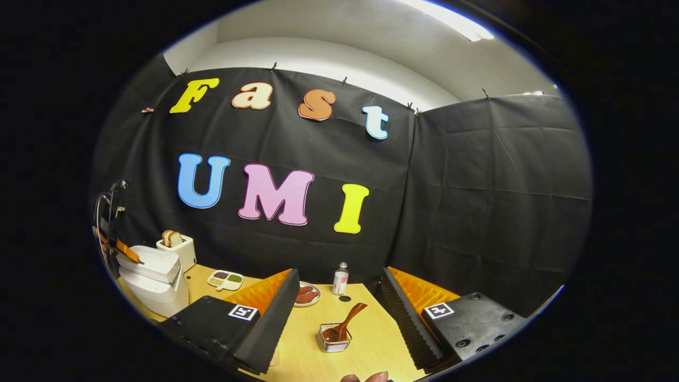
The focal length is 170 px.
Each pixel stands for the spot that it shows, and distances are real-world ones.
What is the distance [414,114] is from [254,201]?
132.2 centimetres

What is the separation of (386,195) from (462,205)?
46.2 centimetres

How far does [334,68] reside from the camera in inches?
37.88

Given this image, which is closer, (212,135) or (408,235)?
(212,135)

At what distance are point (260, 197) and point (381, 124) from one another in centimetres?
88.5

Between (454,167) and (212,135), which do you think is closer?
(212,135)

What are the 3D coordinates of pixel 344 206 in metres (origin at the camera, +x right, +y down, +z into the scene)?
(0.021, 0.075, 0.909)

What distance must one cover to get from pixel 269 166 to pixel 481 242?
114.4cm

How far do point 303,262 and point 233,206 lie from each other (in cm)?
49.1

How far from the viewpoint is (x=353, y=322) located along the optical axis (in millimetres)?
437

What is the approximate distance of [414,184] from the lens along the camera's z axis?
103.2 centimetres

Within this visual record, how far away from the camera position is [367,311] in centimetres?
51.8

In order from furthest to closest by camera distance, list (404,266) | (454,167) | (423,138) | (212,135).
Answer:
(423,138)
(404,266)
(454,167)
(212,135)

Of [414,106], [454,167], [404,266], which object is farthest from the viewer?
[414,106]

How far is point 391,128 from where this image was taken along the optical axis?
102.9 cm

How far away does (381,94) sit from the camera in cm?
107.0

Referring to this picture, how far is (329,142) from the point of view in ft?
2.907

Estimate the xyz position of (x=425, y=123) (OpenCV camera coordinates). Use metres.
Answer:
(0.625, -0.590, 1.041)

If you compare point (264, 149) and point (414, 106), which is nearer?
point (264, 149)

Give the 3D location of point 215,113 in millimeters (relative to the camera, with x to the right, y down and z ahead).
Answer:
(-693, -507, 642)

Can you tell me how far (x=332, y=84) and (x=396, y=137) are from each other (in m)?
0.597

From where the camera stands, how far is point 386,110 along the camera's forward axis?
1.027 metres

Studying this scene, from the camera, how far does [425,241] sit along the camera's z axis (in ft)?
2.838
